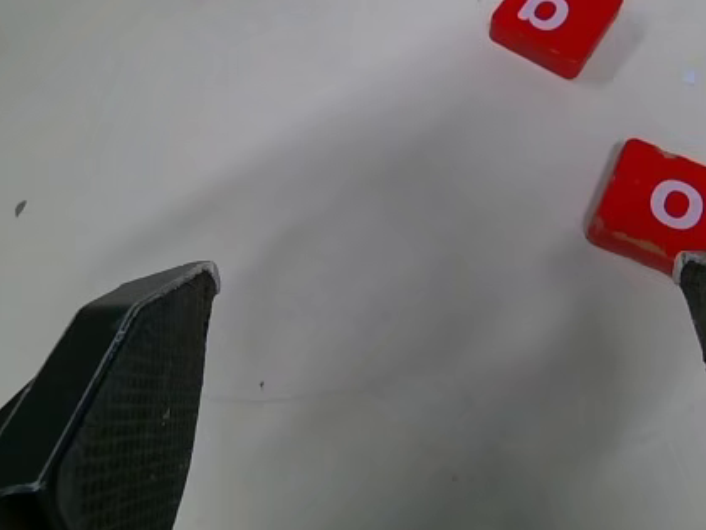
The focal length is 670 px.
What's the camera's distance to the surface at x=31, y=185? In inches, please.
7.4 inches

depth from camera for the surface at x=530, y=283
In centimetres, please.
17.4 centimetres

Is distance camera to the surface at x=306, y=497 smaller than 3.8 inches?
no

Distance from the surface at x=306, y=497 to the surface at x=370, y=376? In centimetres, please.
3.2 centimetres

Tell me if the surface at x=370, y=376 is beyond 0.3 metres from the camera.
no

